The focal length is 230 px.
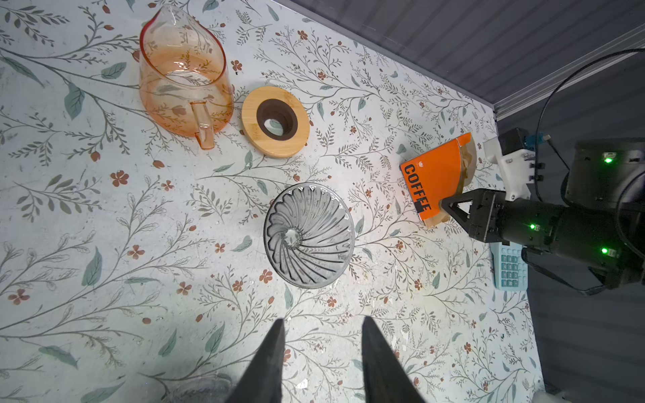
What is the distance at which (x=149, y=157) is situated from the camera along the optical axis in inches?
10.61

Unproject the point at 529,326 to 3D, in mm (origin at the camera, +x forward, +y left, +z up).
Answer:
(542, -498, -279)

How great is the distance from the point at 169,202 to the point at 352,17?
48.3cm

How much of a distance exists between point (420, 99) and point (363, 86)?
16.5 cm

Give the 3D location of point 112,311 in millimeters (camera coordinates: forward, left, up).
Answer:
(230, 214, -105)

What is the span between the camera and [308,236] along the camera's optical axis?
30.9 centimetres

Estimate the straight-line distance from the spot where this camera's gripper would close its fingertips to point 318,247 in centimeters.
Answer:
20.4

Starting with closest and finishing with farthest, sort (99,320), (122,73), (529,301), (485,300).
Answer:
1. (99,320)
2. (122,73)
3. (485,300)
4. (529,301)

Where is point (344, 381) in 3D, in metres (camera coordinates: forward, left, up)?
(0.320, -0.031, -0.237)

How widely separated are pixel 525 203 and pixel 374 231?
0.207 metres

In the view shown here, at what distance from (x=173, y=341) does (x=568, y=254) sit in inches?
17.56

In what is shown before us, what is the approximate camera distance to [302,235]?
310 millimetres

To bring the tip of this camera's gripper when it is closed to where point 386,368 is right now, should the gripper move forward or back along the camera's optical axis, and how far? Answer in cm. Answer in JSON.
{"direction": "back", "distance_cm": 2.6}

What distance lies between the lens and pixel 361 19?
0.477 metres

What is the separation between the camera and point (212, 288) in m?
0.272

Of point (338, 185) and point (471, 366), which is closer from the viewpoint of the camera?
point (338, 185)

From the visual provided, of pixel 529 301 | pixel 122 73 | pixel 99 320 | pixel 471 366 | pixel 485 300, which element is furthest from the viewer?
pixel 529 301

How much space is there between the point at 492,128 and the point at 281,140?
0.654 metres

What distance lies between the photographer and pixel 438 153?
383 millimetres

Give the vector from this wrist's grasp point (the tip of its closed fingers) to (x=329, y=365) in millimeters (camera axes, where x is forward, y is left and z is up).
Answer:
(222, -11, -163)

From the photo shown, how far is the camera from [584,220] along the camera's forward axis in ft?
0.800

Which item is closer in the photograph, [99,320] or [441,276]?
[99,320]

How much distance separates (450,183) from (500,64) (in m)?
0.437

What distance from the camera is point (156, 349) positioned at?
0.783 ft

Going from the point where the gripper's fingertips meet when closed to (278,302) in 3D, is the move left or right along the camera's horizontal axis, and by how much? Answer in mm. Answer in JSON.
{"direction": "left", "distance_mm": 58}

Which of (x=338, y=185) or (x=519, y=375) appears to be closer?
(x=338, y=185)

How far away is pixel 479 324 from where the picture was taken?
467mm
